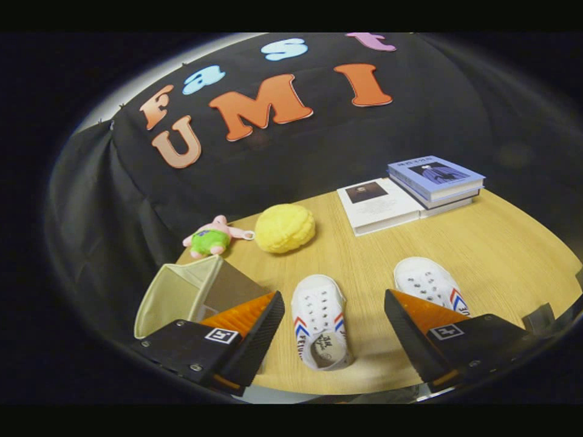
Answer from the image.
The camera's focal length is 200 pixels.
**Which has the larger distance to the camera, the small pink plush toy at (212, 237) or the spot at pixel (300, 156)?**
The spot at pixel (300, 156)

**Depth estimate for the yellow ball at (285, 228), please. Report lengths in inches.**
17.1 in

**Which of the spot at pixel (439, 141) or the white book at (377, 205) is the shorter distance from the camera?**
The white book at (377, 205)

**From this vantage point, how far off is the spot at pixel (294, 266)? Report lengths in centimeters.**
43.6 cm

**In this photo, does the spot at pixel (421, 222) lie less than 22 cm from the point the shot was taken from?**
No

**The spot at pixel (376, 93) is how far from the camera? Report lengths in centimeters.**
56.5 cm

